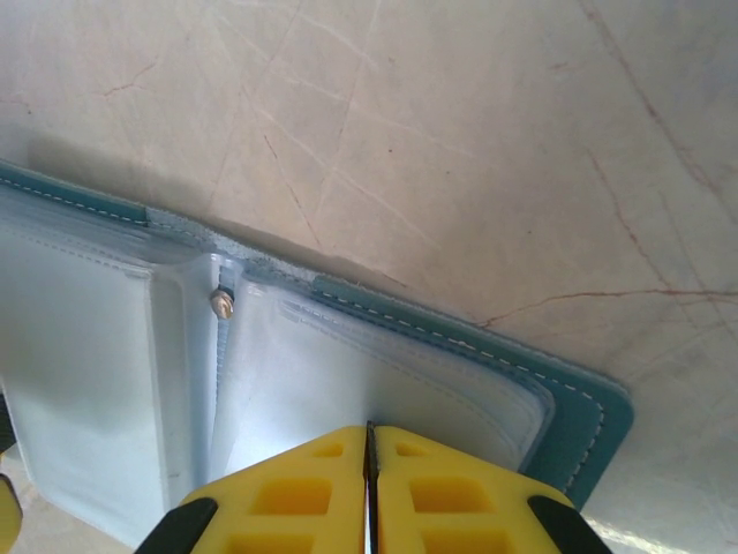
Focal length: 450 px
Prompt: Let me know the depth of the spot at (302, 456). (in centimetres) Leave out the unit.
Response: 7.5

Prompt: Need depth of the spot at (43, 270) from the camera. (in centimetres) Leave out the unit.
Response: 9.5

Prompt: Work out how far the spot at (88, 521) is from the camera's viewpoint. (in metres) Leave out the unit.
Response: 0.138

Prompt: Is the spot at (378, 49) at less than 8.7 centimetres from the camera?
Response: Yes

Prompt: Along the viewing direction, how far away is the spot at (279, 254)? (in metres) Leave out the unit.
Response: 0.091

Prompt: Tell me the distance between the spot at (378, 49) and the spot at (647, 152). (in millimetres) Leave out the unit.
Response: 41

